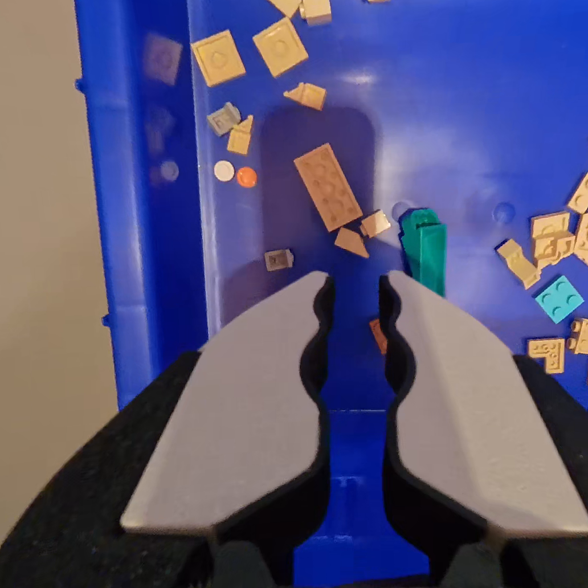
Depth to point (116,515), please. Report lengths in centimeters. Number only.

6.7

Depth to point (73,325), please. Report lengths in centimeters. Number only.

22.1

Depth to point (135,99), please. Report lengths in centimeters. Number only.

15.4

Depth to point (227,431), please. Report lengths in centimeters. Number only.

7.9

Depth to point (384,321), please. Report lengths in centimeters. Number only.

12.0

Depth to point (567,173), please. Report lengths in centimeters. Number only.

18.2

